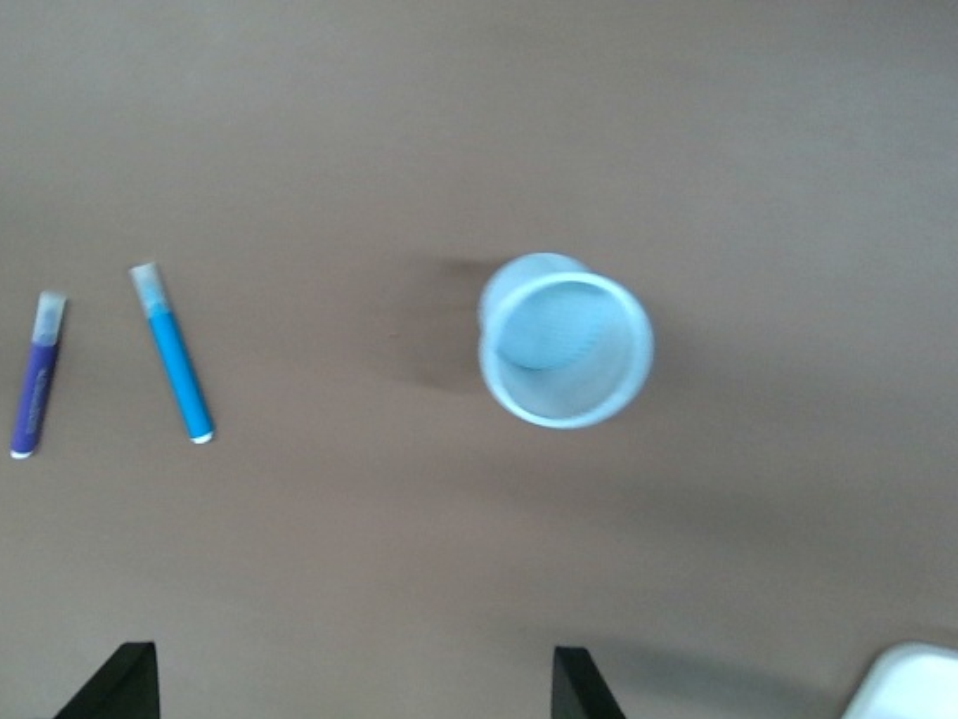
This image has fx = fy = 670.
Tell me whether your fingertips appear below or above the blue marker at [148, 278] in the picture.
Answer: The fingertips appear below the blue marker at [148, 278] in the picture.
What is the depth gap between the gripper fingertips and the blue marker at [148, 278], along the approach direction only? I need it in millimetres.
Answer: Something like 313 mm.
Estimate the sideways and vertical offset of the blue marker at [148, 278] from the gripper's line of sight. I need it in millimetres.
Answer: Go 165 mm to the left and 121 mm up.
